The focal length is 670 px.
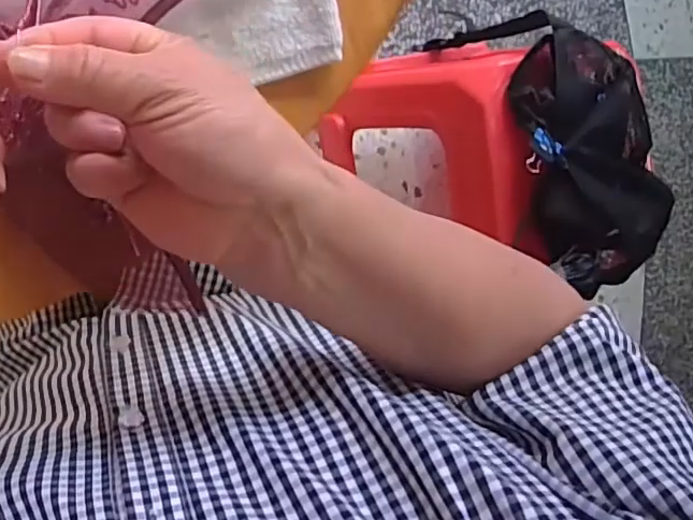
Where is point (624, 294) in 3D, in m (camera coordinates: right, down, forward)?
(0.679, 0.109, 1.487)

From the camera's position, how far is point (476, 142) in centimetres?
70.5

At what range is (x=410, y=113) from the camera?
81.3 centimetres

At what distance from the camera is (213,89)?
0.208m

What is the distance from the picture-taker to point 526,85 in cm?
67.5

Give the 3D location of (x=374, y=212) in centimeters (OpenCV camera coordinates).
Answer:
(1.1, -1.7, 25.5)

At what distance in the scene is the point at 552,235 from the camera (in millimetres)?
678

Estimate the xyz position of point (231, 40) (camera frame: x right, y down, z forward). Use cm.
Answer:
(-5.3, -10.4, 30.0)

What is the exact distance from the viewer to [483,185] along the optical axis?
2.327ft

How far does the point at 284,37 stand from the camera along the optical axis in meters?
0.311

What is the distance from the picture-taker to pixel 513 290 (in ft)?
0.984

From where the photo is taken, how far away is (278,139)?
0.224 meters
